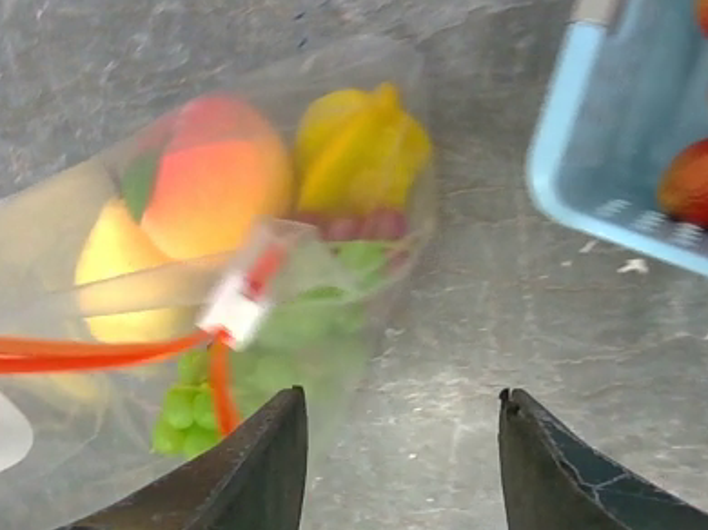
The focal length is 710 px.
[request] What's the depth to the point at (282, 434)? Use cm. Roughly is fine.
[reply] 12
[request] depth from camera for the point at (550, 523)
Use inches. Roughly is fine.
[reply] 4
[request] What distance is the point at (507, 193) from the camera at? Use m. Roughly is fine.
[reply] 0.34
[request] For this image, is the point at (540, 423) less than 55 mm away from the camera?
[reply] no
